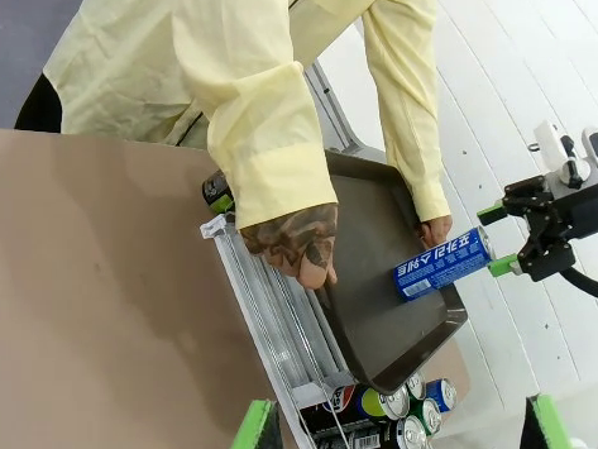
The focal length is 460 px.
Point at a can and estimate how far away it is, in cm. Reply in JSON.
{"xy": [439, 263], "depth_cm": 57.5}
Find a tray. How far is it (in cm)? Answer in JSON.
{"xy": [360, 299], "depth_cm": 52.9}
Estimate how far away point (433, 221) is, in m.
0.75
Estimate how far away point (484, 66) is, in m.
1.95
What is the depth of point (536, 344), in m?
1.95
